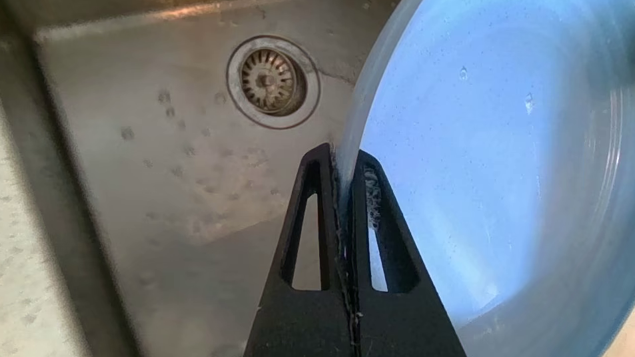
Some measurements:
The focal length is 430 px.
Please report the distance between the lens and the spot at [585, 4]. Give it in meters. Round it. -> 0.18 m.
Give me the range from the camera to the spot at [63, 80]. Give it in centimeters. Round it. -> 42 cm.
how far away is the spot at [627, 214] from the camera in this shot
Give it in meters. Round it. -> 0.22 m.
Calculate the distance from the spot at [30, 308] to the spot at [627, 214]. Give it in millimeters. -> 289 mm.
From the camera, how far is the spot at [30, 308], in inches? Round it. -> 8 in.
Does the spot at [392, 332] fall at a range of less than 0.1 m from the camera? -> Yes.
